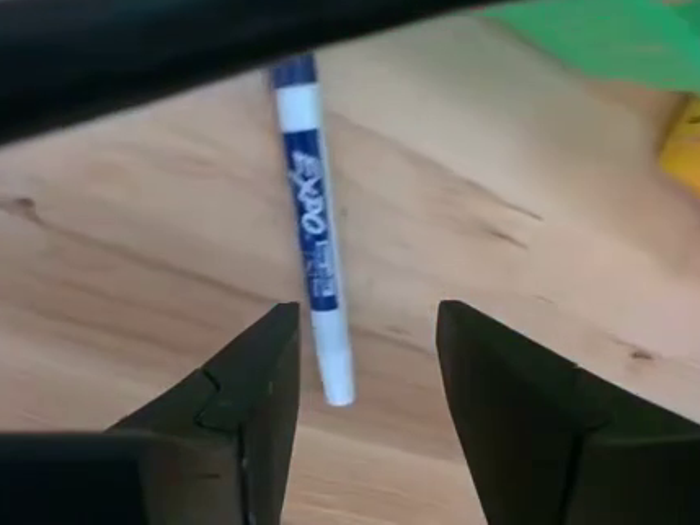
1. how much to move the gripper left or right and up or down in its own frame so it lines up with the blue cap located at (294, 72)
18 millimetres left; 49 millimetres up.
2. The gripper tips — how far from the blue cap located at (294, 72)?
67 millimetres.
